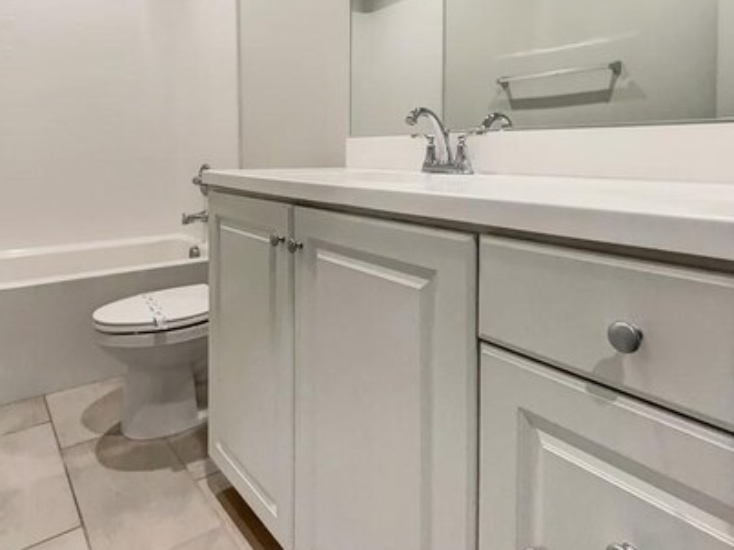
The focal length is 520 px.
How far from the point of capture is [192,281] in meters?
2.39

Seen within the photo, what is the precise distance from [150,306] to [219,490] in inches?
25.2

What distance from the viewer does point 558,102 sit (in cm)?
122

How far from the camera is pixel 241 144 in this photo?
2283 millimetres

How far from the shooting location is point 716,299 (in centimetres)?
47

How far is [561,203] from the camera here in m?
0.58

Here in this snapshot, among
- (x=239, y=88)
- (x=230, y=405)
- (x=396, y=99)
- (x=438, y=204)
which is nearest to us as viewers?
(x=438, y=204)

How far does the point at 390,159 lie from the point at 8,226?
2000mm

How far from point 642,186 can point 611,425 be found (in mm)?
544

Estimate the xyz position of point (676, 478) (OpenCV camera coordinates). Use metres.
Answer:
(0.28, 0.18, 0.51)

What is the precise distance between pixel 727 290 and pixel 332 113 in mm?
1579

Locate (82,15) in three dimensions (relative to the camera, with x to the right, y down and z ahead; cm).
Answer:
(-148, -135, 254)

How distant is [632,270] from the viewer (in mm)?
522

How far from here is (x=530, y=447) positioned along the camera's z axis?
2.07 feet

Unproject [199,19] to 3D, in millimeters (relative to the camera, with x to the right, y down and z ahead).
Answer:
(-875, -1330, 2594)

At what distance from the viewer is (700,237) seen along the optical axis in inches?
18.3

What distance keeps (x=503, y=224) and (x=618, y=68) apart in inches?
28.6

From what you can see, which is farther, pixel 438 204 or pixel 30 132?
pixel 30 132

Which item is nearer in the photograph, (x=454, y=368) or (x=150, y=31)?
(x=454, y=368)

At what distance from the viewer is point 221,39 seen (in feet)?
7.81

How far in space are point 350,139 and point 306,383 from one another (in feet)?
3.37

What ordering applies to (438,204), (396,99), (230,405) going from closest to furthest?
1. (438,204)
2. (230,405)
3. (396,99)

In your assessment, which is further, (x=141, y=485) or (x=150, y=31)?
(x=150, y=31)
